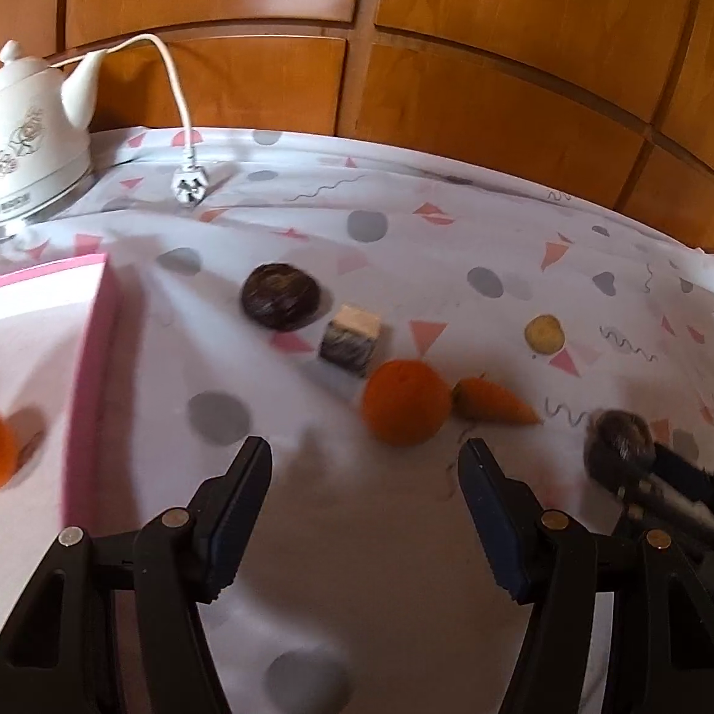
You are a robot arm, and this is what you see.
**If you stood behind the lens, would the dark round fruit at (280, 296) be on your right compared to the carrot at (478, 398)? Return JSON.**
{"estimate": "no"}

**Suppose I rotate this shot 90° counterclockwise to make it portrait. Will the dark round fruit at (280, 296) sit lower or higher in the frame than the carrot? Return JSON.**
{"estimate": "lower"}

